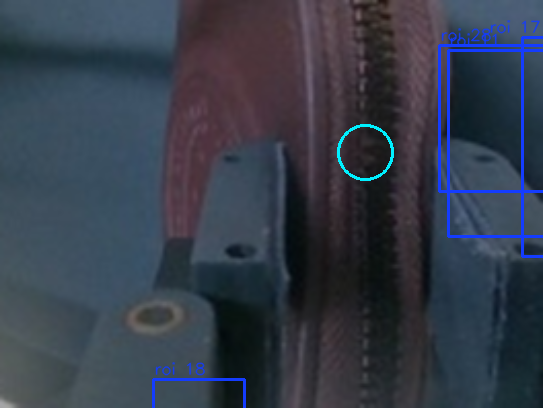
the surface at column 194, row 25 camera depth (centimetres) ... 14.6
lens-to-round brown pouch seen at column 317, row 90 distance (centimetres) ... 10.4
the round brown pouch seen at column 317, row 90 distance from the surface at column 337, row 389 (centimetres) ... 4.4
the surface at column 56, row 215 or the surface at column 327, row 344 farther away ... surface at column 56, row 215
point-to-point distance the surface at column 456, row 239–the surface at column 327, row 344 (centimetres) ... 3.0
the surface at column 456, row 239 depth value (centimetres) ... 8.8
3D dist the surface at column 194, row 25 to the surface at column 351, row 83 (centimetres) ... 5.2
